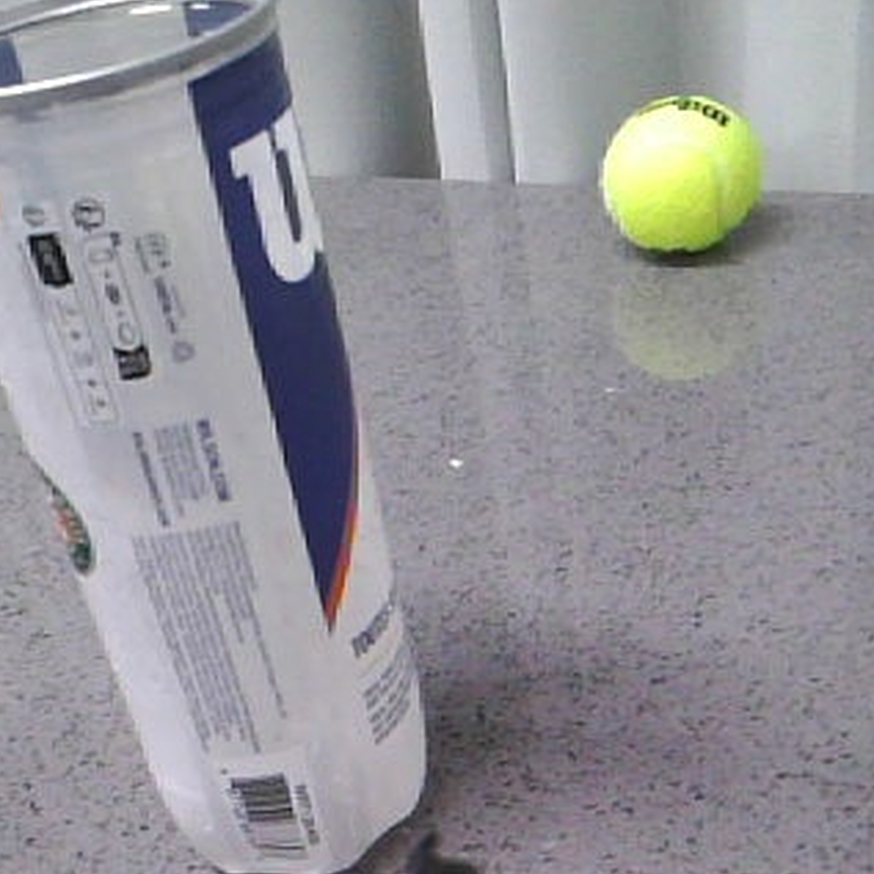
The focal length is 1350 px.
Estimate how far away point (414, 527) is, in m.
0.482
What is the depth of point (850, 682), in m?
0.383
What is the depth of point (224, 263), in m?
0.251
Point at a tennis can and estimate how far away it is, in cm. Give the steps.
Location: (183, 425)
Opposite edges: (50, 487), (348, 371)
Apparent size = √((348 - 50)² + (487 - 371)²) = 320 px
Physical size ≈ 6.6 cm
Distance = focal length · physical size / apparent size = 1350 · 6.6 / 320 = 27.8 cm
